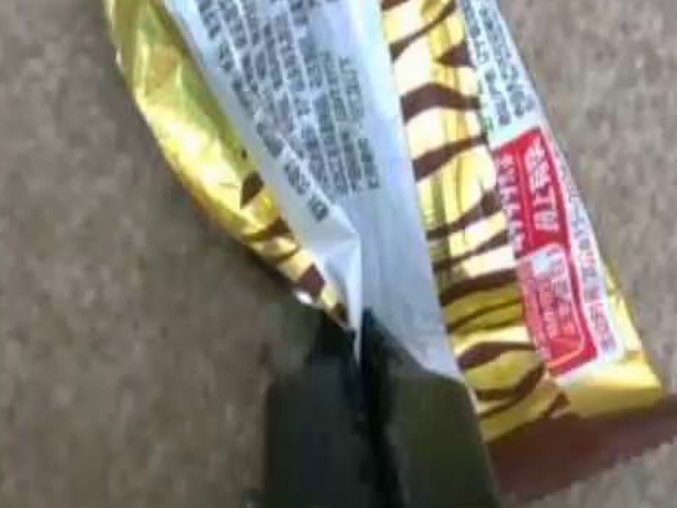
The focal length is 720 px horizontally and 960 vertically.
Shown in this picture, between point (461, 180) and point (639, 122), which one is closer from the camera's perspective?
point (461, 180)

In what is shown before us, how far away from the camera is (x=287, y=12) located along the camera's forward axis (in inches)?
4.44

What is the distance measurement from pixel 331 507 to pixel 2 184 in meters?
0.07

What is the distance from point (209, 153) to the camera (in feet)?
0.38

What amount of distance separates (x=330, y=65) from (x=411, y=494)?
50 mm

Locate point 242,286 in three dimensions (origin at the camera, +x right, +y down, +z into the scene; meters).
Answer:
(-0.016, 0.004, 0.120)

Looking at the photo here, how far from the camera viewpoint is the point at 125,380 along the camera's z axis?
0.363 feet

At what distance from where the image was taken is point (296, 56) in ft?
0.37

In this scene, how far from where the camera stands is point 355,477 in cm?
10.2

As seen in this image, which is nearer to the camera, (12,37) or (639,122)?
(12,37)

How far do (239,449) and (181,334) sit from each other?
17 millimetres

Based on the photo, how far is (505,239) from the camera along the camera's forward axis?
0.12 m

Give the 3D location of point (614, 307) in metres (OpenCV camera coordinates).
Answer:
(0.046, 0.007, 0.125)

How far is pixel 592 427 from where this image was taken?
0.12 m

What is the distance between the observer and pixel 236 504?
4.32 inches

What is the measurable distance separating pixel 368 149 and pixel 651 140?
0.221 ft

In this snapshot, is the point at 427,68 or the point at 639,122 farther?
the point at 639,122
